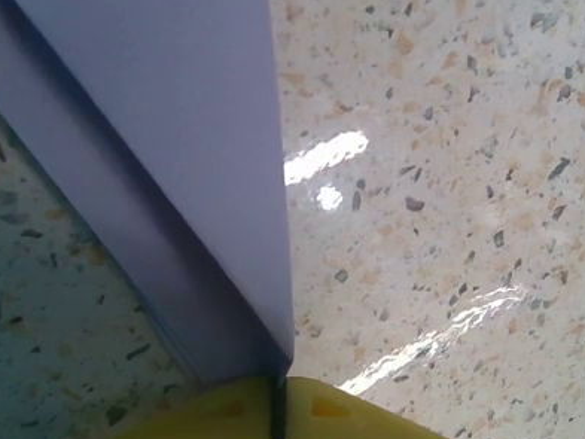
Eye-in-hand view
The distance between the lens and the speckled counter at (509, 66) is 9.7 centimetres.
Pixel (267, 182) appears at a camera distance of 8.2 centimetres.
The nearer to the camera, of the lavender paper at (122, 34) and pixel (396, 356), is the lavender paper at (122, 34).
